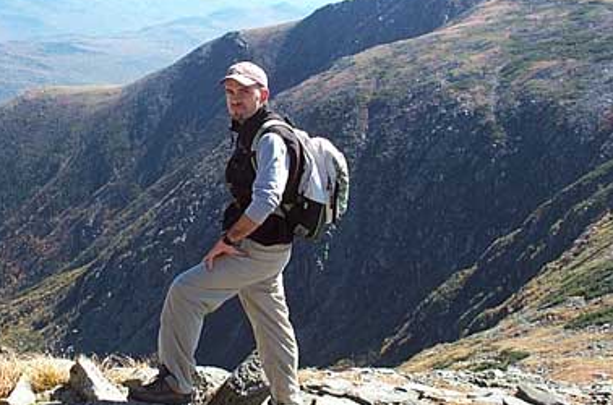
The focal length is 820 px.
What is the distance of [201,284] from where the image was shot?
863 cm

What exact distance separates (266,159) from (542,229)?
5830 centimetres

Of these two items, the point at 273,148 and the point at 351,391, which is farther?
the point at 351,391

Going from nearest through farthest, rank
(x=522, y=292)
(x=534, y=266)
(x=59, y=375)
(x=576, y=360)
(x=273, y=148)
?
1. (x=273, y=148)
2. (x=59, y=375)
3. (x=576, y=360)
4. (x=522, y=292)
5. (x=534, y=266)

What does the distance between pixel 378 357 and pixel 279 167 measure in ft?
201

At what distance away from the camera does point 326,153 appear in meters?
8.82

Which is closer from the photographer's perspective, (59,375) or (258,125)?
(258,125)

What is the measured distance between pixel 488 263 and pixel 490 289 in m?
4.98

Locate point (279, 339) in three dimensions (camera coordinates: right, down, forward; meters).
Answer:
(-0.30, 1.50, 9.08)

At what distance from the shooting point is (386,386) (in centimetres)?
1471

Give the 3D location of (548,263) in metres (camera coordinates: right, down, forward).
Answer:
(15.25, 3.81, 52.56)

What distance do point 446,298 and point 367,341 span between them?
14152 millimetres

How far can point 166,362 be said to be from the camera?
8987mm

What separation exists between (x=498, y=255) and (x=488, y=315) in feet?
70.2

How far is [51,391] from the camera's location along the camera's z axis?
1096cm

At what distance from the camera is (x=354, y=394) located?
41.6 ft

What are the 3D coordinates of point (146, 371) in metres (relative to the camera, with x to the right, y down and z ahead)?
(-2.44, 2.58, 12.50)

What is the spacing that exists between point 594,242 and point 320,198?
42.6m

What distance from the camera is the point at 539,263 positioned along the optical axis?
5587 cm

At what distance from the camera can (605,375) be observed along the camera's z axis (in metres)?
21.1

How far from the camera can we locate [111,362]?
1369 centimetres

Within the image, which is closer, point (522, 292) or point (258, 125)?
point (258, 125)

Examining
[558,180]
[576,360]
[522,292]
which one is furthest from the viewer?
[558,180]
